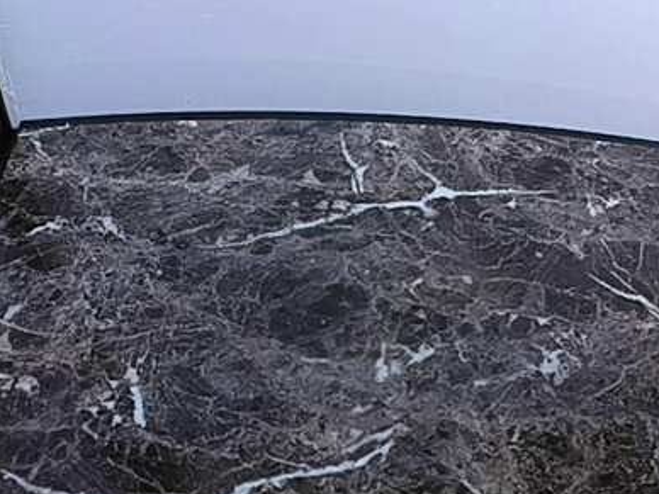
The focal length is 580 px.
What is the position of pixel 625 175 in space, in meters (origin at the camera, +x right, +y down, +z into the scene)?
(0.281, -0.073, 0.506)

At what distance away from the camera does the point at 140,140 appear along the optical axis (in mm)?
458

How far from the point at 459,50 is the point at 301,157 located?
0.564ft

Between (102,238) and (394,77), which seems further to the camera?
(394,77)

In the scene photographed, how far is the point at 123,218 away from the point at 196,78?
0.152 meters

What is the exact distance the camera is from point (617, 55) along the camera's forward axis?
1.627 ft

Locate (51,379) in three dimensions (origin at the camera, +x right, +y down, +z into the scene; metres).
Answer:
(-0.170, 0.076, 0.321)

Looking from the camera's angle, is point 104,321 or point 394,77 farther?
point 394,77

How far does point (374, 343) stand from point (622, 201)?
284 mm

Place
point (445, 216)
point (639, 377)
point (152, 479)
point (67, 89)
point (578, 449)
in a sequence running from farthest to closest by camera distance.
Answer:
point (67, 89), point (445, 216), point (639, 377), point (578, 449), point (152, 479)

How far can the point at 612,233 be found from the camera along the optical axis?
452mm

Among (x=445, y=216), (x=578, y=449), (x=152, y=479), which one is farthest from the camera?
(x=445, y=216)

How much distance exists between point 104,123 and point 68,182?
7.6 centimetres

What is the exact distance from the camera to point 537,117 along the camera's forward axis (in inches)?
21.68

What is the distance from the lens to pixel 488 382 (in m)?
0.351

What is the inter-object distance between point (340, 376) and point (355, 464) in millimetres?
56

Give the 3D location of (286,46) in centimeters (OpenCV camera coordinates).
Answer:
(-3.9, -16.9, 47.5)

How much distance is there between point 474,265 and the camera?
410 millimetres

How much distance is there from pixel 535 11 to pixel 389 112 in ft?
0.540

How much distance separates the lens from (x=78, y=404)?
0.313 m

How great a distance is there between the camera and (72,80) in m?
0.469

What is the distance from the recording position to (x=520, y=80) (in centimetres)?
51.7

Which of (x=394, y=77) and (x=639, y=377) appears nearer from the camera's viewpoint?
(x=639, y=377)
